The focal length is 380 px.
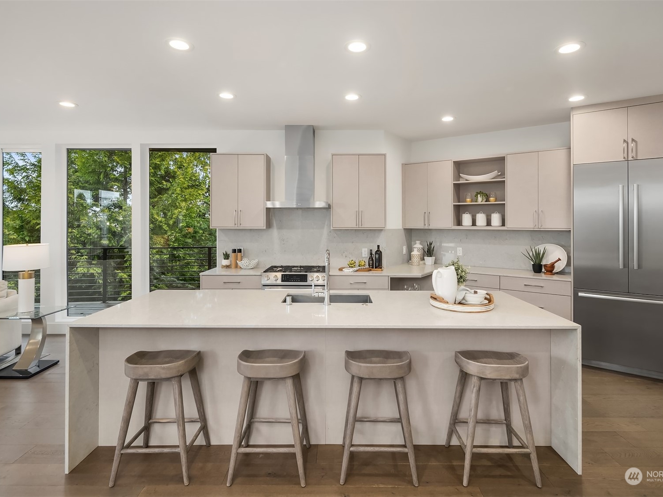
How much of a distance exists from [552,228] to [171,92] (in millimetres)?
4017

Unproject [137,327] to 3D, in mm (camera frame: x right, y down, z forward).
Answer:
(-1052, 431, 2078)

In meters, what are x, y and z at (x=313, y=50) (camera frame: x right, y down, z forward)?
(-0.12, -1.34, 2.56)

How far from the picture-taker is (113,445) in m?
2.36

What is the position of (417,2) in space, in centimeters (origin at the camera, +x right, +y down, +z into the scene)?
(46, -132, 201)

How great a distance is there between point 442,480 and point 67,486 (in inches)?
77.9

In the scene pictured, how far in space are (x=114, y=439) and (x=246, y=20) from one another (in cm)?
266

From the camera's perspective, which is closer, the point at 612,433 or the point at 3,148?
the point at 612,433

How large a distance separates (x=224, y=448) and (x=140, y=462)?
47 cm

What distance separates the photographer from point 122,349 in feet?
7.72

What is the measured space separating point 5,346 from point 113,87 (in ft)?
9.35

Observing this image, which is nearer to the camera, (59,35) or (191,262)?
(59,35)

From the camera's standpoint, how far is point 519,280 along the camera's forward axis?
13.2 feet

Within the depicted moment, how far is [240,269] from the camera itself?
4628 millimetres

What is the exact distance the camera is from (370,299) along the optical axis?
8.83ft

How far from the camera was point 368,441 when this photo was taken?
7.70 feet

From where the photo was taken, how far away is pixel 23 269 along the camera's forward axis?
3580 millimetres

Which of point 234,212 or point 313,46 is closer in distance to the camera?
point 313,46

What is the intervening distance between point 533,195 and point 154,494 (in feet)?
13.9

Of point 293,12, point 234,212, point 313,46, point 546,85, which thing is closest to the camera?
point 293,12

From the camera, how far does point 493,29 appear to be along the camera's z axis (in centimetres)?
226

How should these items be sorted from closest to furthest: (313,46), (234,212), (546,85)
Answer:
1. (313,46)
2. (546,85)
3. (234,212)

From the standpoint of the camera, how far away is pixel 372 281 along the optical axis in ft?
13.7
